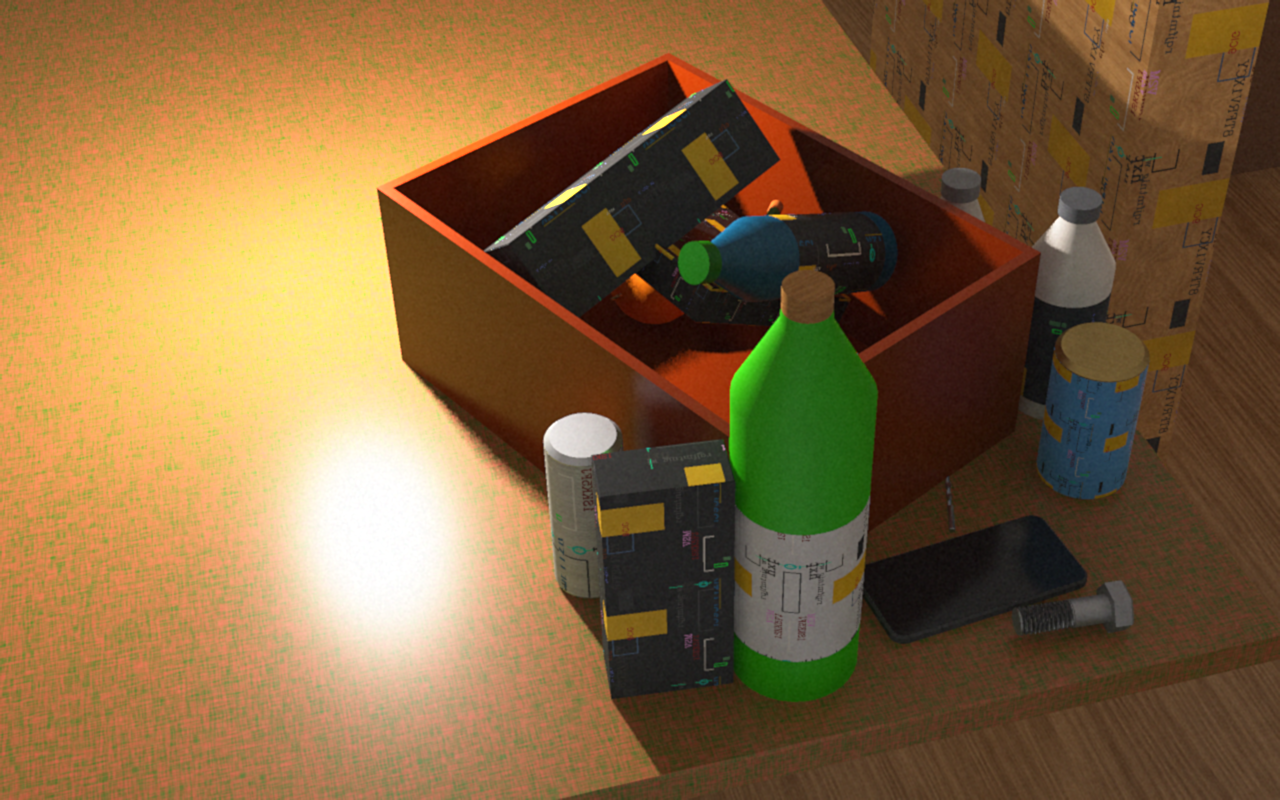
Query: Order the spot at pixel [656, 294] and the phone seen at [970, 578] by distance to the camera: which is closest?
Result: phone seen at [970, 578]
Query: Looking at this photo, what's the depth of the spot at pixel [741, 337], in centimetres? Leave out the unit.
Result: 147
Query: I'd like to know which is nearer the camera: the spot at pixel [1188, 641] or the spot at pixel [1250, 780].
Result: spot at pixel [1188, 641]
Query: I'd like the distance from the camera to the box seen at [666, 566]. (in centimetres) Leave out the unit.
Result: 110
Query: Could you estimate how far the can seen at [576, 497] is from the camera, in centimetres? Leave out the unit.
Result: 118
